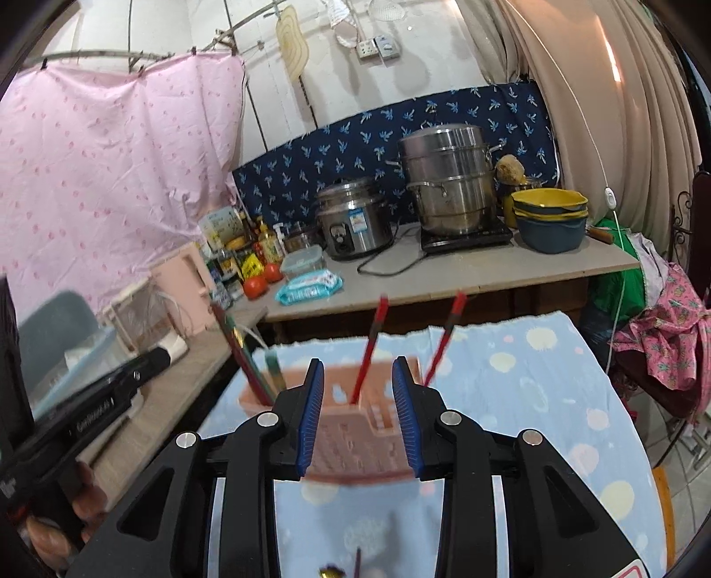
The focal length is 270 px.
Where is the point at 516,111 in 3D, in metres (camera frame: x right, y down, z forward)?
(0.609, -0.716, 0.738)

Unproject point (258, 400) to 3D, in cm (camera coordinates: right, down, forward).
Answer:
(-11.3, 11.7, 28.6)

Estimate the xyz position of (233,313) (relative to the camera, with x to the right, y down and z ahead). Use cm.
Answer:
(-37.3, 4.3, 76.9)

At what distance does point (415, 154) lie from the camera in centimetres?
69.8

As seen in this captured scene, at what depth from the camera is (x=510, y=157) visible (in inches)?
28.35

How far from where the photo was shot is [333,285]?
0.748m

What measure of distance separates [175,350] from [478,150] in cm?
98.6

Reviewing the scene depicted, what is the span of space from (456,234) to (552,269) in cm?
31.0

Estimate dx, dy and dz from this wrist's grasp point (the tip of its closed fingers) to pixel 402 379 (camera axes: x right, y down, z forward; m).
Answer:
(0.016, -0.006, -0.027)

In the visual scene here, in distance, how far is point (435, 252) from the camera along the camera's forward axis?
2.630 ft

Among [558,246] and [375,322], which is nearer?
[375,322]

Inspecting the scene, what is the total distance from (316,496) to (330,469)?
0.051 metres

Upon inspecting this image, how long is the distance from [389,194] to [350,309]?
2.155 feet

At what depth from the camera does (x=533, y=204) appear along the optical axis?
1.844 ft

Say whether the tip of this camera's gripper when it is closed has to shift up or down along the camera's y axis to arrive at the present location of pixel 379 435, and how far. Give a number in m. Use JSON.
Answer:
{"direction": "down", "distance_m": 0.090}

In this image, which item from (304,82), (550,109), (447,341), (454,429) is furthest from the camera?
(304,82)

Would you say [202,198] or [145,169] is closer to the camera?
[145,169]

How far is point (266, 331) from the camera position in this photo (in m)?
0.833

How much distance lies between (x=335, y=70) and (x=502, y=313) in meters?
1.225

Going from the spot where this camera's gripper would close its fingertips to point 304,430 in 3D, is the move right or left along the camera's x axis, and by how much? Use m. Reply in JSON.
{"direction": "left", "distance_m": 0.018}

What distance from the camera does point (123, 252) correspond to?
64.0 centimetres

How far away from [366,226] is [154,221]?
0.763 metres

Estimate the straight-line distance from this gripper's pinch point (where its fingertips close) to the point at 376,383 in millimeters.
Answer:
165

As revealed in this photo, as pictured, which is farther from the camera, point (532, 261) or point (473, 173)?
point (473, 173)

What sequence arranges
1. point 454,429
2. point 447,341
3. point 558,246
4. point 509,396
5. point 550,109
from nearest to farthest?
point 454,429, point 447,341, point 509,396, point 558,246, point 550,109

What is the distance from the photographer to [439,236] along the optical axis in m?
0.794

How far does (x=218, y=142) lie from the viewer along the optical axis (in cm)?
100.4
